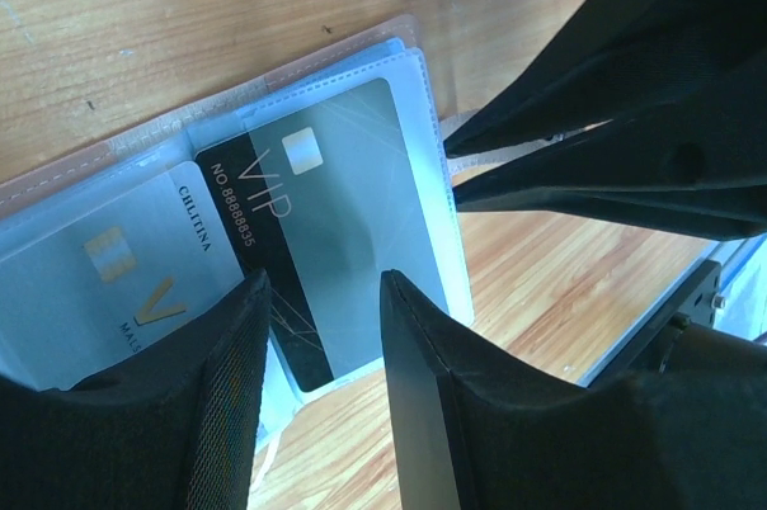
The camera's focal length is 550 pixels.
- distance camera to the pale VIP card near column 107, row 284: 12.6 centimeters
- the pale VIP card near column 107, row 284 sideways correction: Left by 4.9 centimeters
